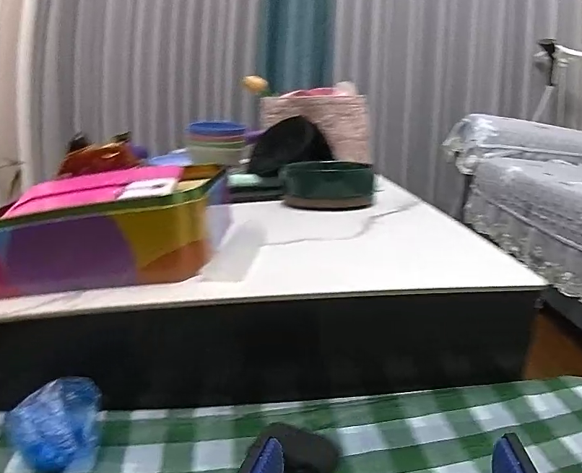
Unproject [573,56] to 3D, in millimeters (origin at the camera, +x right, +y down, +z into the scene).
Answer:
(1336, -1004, 1805)

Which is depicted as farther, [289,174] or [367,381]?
[289,174]

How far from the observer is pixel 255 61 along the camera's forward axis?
2034mm

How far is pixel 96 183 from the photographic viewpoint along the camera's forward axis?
1.481ft

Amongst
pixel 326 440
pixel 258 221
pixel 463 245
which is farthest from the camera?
pixel 258 221

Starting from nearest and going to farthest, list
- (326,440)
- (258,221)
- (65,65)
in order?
(326,440), (258,221), (65,65)

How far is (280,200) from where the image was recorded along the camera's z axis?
710 mm

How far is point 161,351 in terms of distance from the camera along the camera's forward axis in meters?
0.34

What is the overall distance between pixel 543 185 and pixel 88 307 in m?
1.23

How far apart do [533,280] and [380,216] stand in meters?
0.27

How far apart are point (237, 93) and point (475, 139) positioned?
1.11m

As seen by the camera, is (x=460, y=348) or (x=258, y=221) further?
(x=258, y=221)

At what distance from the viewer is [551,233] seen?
1100 millimetres

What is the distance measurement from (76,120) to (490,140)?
1924 mm

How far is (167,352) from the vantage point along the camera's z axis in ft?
1.12

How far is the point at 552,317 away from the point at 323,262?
106.4 centimetres

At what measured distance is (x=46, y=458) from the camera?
0.896 ft

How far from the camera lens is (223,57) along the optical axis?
79.83 inches

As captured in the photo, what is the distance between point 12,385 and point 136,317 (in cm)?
16.0

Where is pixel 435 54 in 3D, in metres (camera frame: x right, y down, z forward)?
(0.676, -0.960, 2.065)

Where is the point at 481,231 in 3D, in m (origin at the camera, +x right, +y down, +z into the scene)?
(0.705, -0.036, 1.558)

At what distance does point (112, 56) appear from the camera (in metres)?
1.98
